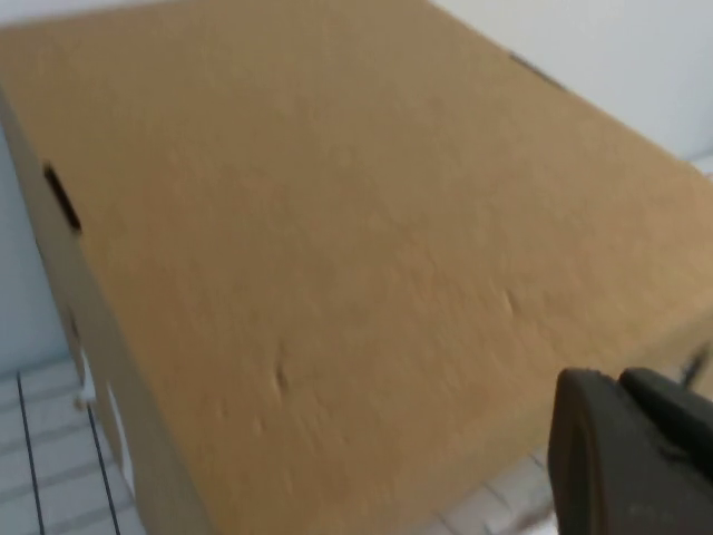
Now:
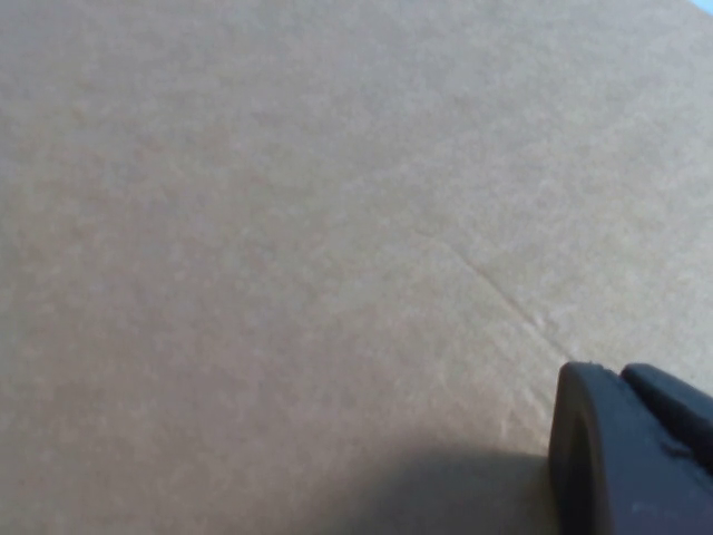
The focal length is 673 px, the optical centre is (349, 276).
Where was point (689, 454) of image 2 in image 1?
on the gripper
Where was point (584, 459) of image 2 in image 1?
on the gripper
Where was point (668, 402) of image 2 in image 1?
on the gripper
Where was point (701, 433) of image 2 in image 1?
on the gripper
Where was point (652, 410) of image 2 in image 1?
on the gripper
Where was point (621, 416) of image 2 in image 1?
on the gripper
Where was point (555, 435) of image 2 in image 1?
on the gripper
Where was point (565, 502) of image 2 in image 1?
on the gripper
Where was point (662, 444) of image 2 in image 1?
on the gripper
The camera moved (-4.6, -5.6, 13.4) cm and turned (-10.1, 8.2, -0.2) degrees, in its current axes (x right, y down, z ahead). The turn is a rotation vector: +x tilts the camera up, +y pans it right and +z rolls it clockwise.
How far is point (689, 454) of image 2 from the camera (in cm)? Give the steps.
In image 1: it moves with the camera, so can't triangulate
Estimated depth ≈ 8.7 cm
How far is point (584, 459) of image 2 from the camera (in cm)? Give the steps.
In image 1: it moves with the camera, so can't triangulate
Estimated depth ≈ 9.9 cm
